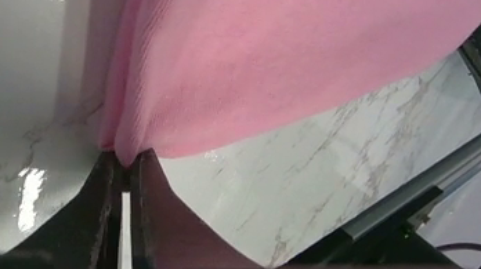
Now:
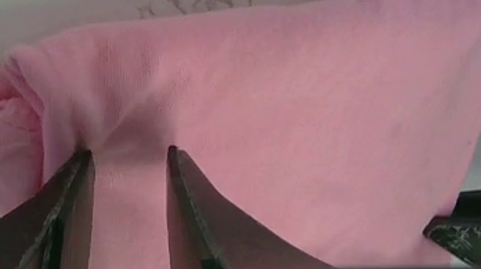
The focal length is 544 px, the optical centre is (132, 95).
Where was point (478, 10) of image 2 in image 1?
out of view
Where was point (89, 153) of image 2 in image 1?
moved
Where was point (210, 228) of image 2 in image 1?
on the gripper
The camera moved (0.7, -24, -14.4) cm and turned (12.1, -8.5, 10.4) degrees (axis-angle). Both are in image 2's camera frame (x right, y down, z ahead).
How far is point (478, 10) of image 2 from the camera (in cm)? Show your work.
In image 1: out of view, so can't triangulate
Estimated depth ≈ 20.9 cm
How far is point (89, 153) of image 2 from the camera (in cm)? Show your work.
In image 1: it moved, so can't triangulate
Estimated depth ≈ 14.2 cm
